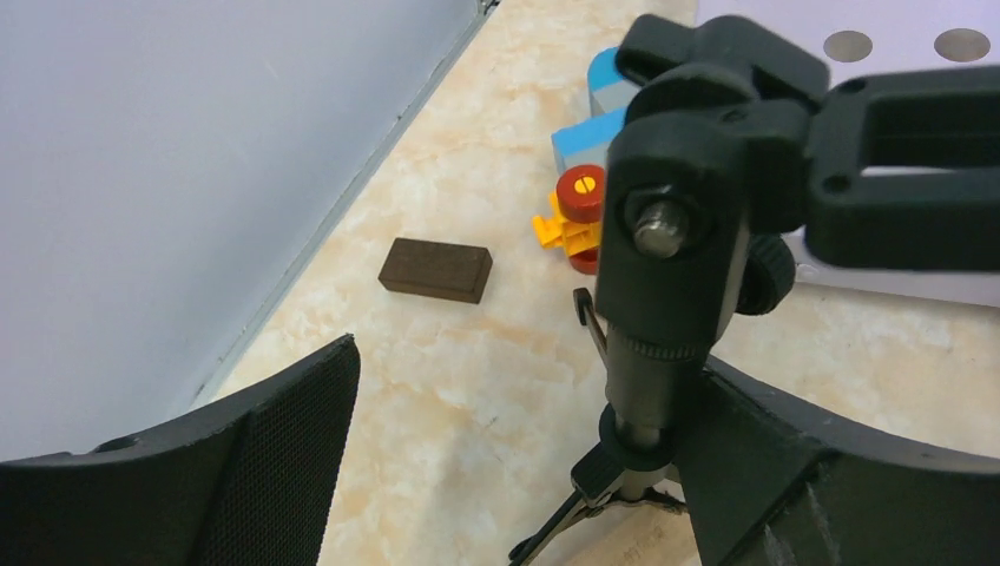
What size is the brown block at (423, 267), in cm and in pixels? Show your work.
True span ~ 6.2 cm
Endpoints: (384, 262), (487, 276)
Span in pixels = sqrt((487 - 384)**2 + (276 - 262)**2) = 104 px
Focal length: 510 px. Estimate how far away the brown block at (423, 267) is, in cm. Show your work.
Distance from the camera = focal length * true span / span in pixels = 510 * 6.2 / 104 = 30.4 cm
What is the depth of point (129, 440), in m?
0.075
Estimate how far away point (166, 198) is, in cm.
29.9
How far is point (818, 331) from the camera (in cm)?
23.8
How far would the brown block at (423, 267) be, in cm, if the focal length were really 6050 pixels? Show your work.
Distance from the camera = focal length * true span / span in pixels = 6050 * 6.2 / 104 = 360.7 cm
